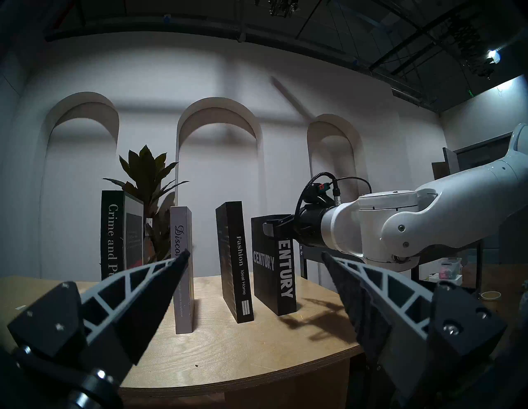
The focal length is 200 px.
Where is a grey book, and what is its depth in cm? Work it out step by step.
Pixel: (180, 213)
Edge pixels: (180, 206), (184, 333)
Span in pixels = sqrt((184 - 180)^2 + (333 - 206)^2) = 127 px
Actual span ≈ 23.9 cm
Depth = focal length * actual span / span in pixels = 200 * 23.9 / 127 = 37.6 cm
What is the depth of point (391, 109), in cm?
259.6
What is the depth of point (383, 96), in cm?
259.4
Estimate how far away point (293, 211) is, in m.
1.909
